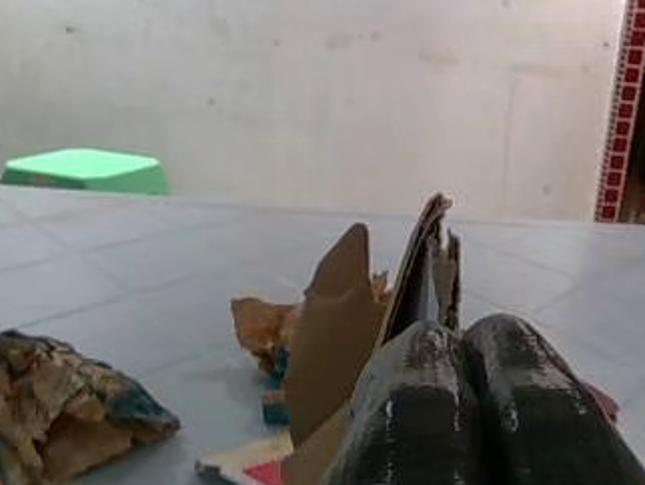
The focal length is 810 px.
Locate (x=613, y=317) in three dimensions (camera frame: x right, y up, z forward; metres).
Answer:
(0.223, -0.058, 0.605)

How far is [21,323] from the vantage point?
0.55m

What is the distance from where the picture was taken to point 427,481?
0.06 metres

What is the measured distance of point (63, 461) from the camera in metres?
0.38

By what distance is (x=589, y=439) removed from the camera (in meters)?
0.07

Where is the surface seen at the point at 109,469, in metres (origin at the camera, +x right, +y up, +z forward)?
(-0.099, -0.107, 0.381)

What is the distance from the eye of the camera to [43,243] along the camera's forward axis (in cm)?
72.4

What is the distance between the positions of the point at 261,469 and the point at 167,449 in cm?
6.6

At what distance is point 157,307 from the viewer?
0.58 meters

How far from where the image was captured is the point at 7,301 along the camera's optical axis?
0.58m

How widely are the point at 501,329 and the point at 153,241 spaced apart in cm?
67.9

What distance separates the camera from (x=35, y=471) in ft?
1.21

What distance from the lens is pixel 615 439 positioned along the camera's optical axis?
0.07 metres

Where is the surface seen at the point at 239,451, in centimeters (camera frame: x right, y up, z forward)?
(-4.0, -10.2, 39.1)
